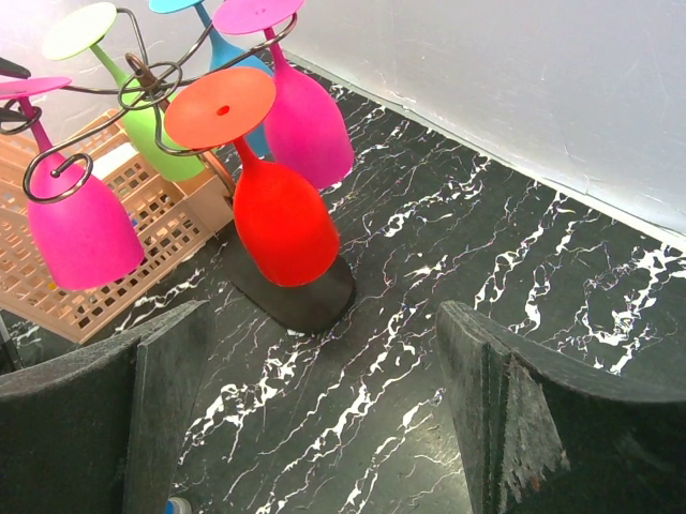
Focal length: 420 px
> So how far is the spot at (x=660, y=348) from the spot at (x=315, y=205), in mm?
401 millimeters
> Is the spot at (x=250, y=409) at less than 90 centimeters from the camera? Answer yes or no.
Yes
